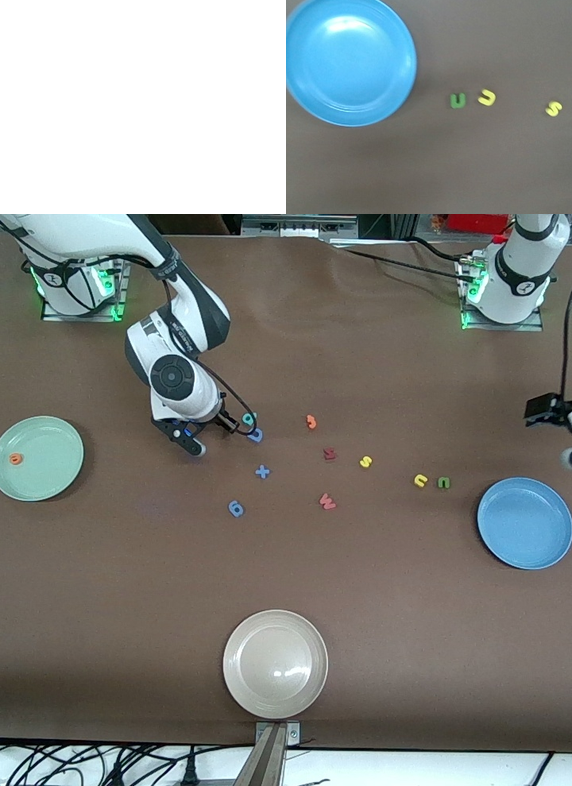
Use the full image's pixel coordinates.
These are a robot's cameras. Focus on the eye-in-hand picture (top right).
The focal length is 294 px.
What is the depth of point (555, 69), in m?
0.483
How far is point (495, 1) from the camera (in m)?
0.440
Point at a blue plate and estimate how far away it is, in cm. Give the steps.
Location: (346, 58)
Opposite edges: (296, 7), (397, 108)
Apparent size = sqrt((397 - 296)^2 + (108 - 7)^2) = 143 px
Real size ≈ 20.0 cm
Depth = focal length * real size / apparent size = 294 * 20.0 / 143 = 41.1 cm
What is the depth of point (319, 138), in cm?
48.8
